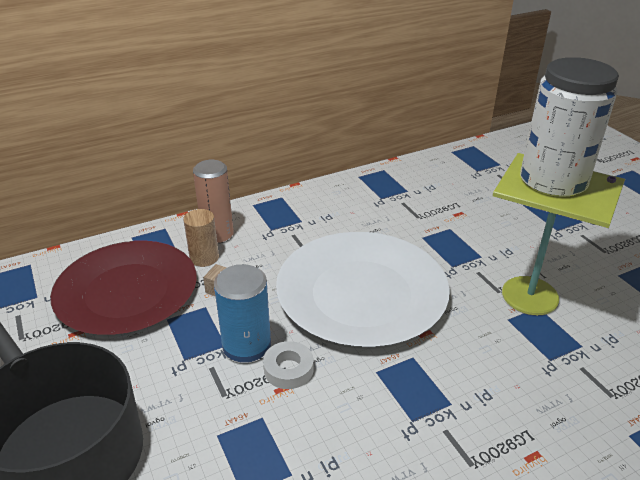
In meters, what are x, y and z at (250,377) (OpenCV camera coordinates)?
(-0.090, 0.179, 0.814)

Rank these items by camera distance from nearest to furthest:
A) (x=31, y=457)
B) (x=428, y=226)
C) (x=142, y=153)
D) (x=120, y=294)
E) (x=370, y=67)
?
(x=31, y=457)
(x=120, y=294)
(x=428, y=226)
(x=142, y=153)
(x=370, y=67)

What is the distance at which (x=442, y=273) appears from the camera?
3.105ft

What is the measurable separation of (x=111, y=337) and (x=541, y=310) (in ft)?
2.00

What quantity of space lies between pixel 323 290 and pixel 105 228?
25.94 inches

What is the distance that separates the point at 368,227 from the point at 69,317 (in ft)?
1.62

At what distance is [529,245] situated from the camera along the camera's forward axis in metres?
1.04

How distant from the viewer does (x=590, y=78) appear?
712 mm

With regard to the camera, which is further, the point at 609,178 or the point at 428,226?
the point at 428,226

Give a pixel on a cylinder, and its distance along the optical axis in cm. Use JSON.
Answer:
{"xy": [201, 237], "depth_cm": 95.8}

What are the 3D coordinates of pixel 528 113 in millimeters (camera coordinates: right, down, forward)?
(982, -596, 2954)

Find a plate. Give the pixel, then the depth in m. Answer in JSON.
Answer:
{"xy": [123, 287], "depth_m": 0.948}

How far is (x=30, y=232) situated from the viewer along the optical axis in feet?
4.30

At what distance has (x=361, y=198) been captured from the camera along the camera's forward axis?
45.28 inches

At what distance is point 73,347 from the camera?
735 mm

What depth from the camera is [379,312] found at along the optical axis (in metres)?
0.91

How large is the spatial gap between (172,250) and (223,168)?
15.6 cm

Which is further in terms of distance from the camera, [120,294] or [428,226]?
[428,226]

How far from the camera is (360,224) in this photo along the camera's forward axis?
1085mm
